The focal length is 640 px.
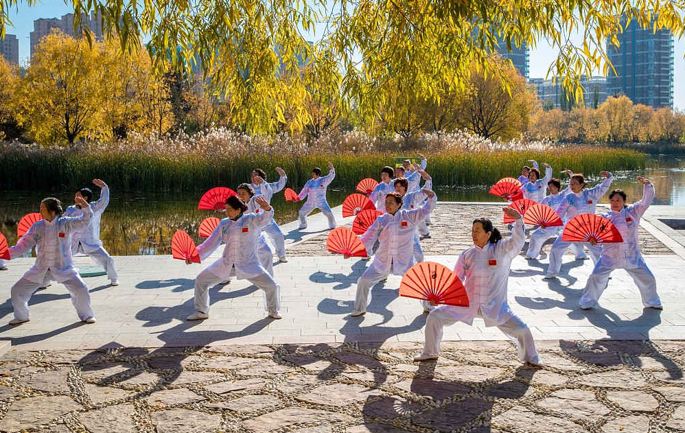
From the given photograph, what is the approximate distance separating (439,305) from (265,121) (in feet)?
12.4

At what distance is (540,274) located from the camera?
9.27 metres

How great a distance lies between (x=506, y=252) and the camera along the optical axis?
519 centimetres

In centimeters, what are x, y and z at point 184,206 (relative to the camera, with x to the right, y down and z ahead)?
(-519, -32, 2093)

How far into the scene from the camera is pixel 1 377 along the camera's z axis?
510 cm

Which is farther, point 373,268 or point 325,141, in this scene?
point 325,141

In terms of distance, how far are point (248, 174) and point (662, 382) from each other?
22.4 m

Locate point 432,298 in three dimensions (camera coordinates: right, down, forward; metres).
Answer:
(0.74, 0.68, 5.26)

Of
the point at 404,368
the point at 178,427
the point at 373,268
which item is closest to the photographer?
the point at 178,427

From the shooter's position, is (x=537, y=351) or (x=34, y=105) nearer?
(x=537, y=351)

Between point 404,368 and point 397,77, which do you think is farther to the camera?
point 397,77

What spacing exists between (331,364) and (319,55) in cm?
457

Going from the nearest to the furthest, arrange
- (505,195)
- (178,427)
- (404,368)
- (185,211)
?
(178,427)
(404,368)
(505,195)
(185,211)

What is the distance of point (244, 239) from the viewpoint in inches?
270

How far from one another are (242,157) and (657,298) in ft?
70.1

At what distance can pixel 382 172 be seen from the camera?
39.9 feet

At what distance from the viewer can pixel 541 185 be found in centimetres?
1344

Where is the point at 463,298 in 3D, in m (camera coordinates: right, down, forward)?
(0.97, 0.66, 5.09)

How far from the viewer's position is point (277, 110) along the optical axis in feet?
27.1

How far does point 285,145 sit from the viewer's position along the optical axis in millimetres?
29107

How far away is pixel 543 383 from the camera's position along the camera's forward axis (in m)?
4.91

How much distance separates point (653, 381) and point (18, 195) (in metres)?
24.7

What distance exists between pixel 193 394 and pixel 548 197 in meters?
8.60
